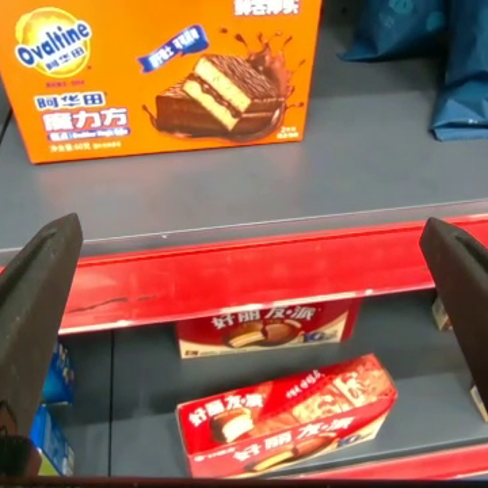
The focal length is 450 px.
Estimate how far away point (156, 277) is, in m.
0.233
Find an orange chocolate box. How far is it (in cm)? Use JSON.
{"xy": [259, 427], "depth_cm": 47.4}
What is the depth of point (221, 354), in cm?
66.1
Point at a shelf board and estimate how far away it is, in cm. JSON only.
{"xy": [434, 422], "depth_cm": 58.9}
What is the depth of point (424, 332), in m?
0.678
